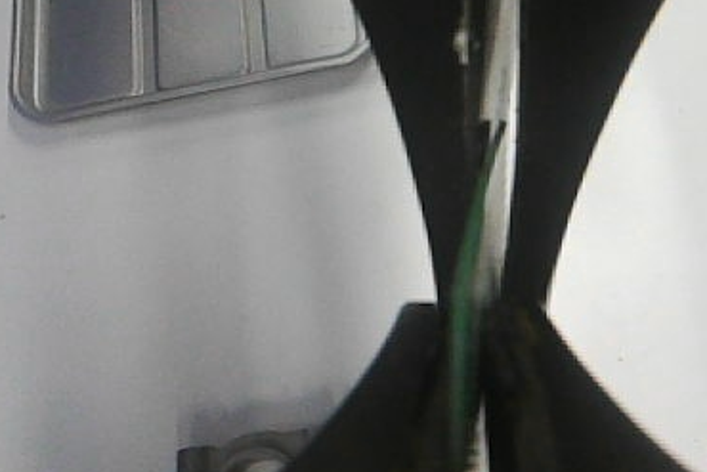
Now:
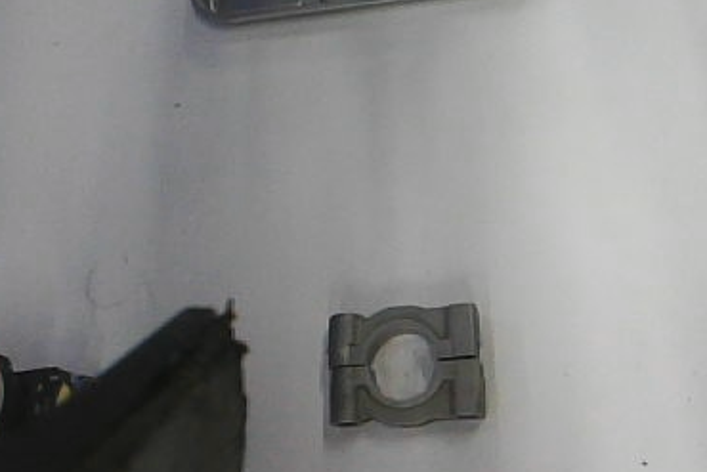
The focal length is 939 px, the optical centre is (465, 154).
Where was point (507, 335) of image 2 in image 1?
hidden
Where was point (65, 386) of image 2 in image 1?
out of view
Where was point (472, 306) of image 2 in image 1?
hidden
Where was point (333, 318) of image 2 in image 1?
[182, 451]
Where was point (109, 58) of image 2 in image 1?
out of view
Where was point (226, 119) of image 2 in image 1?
[56, 229]
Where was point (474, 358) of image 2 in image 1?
out of view
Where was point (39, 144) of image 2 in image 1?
out of view
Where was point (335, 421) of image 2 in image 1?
out of view
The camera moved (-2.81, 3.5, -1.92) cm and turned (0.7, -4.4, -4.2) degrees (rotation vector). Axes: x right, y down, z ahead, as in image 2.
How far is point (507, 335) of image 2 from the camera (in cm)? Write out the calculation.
In image 1: hidden, so can't triangulate
Depth by eye ≈ 32.5 cm
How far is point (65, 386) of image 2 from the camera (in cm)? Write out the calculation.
In image 1: out of view, so can't triangulate
Depth by eye ≈ 29.6 cm
